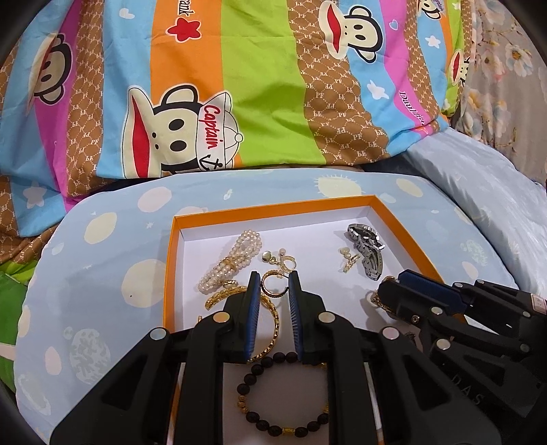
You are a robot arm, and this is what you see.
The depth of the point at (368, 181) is 290 mm.
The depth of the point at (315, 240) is 196 mm.
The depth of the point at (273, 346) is 125 mm.
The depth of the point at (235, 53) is 287 mm.
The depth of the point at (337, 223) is 213 mm.
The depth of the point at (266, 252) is 180 mm.
